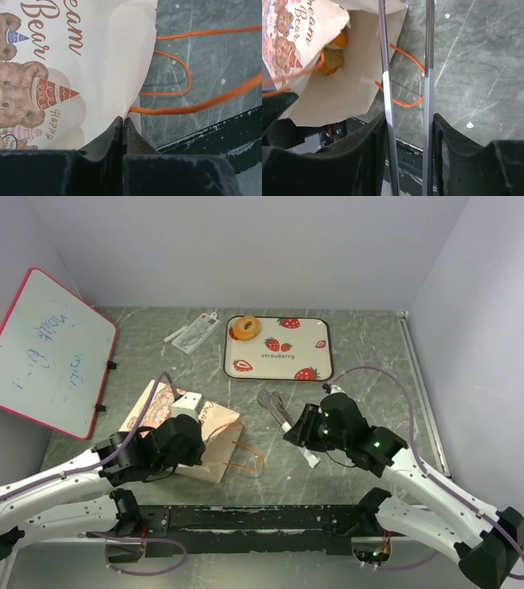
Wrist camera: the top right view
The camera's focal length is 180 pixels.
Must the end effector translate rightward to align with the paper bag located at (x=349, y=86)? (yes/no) no
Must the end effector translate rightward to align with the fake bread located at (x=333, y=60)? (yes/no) no
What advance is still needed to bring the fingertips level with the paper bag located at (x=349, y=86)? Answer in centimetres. 16.4 centimetres
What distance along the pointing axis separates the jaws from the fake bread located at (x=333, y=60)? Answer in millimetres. 185 millimetres
